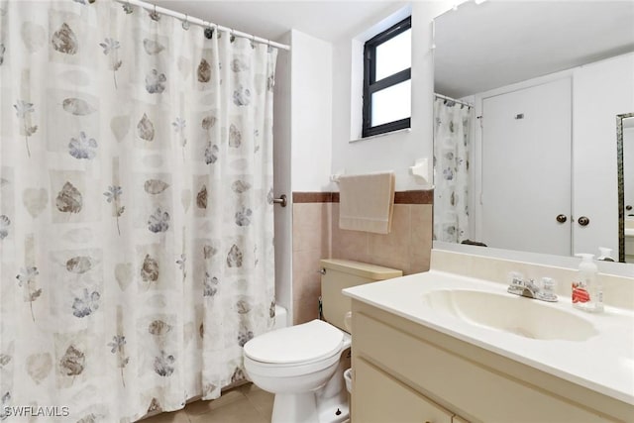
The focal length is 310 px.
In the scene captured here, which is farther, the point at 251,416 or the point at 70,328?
the point at 251,416

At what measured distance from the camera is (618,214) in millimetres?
941

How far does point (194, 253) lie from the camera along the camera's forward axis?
5.37ft

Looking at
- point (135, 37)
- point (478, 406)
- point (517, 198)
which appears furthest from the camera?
point (135, 37)

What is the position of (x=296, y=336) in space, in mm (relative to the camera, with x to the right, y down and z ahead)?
(-95, 587, 1465)

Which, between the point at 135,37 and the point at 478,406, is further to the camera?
the point at 135,37

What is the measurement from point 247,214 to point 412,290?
0.99 meters

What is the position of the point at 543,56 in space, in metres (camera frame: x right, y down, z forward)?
(0.80, -0.55, 1.10)

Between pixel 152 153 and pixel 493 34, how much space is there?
1.58 meters

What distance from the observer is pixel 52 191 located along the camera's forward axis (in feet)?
4.22

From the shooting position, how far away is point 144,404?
1.49 metres

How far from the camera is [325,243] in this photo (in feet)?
6.63

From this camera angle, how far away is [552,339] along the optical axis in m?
0.93

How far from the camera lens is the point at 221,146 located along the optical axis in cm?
164

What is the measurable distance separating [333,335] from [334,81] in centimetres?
153

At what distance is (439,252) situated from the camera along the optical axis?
140 centimetres

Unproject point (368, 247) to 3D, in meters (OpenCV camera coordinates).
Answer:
(0.29, 0.20, 1.76)

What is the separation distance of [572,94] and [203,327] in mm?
1840

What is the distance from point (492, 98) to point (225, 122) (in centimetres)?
127

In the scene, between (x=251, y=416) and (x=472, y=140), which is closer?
(x=472, y=140)

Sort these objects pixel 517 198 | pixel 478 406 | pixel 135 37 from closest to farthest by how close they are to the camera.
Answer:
1. pixel 478 406
2. pixel 517 198
3. pixel 135 37

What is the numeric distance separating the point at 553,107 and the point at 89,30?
6.09 ft

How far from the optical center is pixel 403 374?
0.91m
